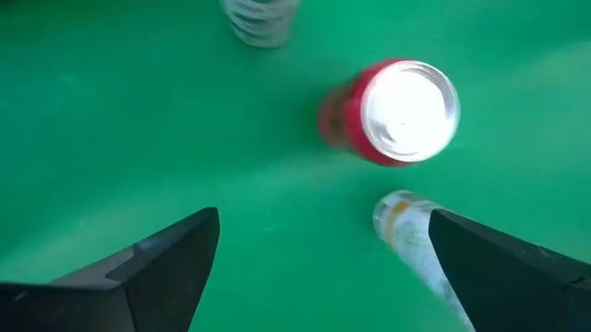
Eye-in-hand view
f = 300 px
1. What depth does the camera see the red can at <392, 111> at in cm? Answer in a sentence.
The camera sees the red can at <392, 111> at a depth of 16 cm.
2. ok so pixel <465, 210> and pixel <29, 201>, which one is further away from the camera in this shot
Answer in a sentence.
Of pixel <465, 210> and pixel <29, 201>, the one sitting further away is pixel <465, 210>.
3. How much distance separates the camera from pixel <550, 165> in cm? Answer in a sentence.
Along the camera's viewing axis, pixel <550, 165> is 31 cm out.
4. Which one is closer up, pixel <389, 129> or pixel <344, 204>? Answer in a sentence.
Pixel <389, 129> and pixel <344, 204> differ in depth, and the closer of them is pixel <389, 129>.
5. depth from camera for pixel <455, 45>
Report lengths in cm. Answer in a sentence.
From where the picture was taken, pixel <455, 45> is about 28 cm away.
